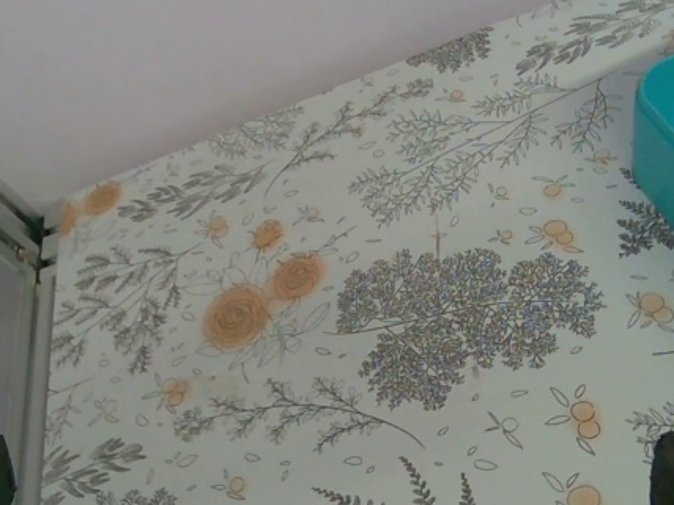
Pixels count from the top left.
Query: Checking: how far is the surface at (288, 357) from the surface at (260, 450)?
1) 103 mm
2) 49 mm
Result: 2
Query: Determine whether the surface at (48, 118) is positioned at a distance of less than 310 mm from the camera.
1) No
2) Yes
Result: 1
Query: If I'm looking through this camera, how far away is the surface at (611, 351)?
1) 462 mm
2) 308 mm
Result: 2
